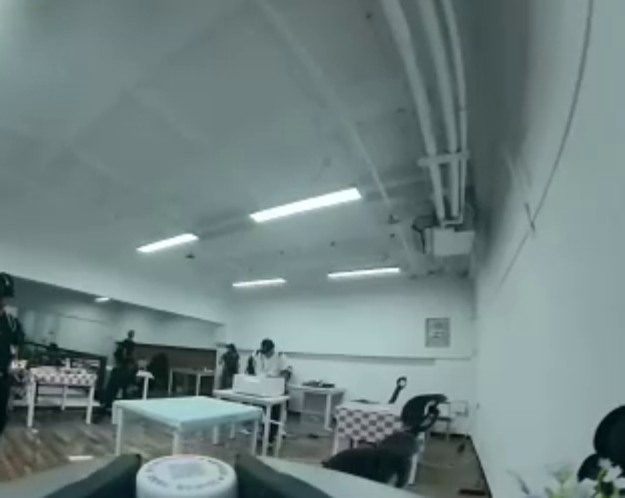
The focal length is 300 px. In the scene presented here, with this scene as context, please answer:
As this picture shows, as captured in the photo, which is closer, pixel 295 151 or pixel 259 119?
pixel 259 119

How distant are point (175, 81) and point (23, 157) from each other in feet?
8.420

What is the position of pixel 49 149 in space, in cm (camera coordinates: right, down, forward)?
(-319.9, -150.9, 291.4)

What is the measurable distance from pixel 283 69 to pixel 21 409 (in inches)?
213.53

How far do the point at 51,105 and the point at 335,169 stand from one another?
135.78 inches

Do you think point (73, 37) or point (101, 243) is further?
point (101, 243)

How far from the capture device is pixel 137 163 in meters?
3.587

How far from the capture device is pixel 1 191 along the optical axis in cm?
305.0

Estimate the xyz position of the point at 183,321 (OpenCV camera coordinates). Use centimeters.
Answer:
(-277.8, 157.1, 614.0)

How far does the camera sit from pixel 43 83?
6.902ft

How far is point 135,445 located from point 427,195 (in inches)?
197.14

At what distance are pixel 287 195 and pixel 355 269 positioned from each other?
1.995 metres

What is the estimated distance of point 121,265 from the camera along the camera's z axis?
16.162 feet

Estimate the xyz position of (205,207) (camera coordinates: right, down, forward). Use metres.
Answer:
(-1.692, -0.733, 4.806)

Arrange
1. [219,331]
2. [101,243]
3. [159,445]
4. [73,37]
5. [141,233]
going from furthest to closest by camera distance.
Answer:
[219,331]
[141,233]
[101,243]
[159,445]
[73,37]

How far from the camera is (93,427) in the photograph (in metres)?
2.934

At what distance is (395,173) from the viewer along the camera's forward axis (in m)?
4.142

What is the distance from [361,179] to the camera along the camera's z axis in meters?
4.315

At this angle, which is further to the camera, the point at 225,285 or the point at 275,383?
the point at 225,285

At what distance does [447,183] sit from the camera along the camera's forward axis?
10.149 feet

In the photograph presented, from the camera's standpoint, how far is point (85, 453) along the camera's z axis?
2077 millimetres

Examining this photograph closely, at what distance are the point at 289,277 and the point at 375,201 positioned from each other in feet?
8.534

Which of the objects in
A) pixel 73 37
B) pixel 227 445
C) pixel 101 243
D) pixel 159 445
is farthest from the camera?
pixel 101 243
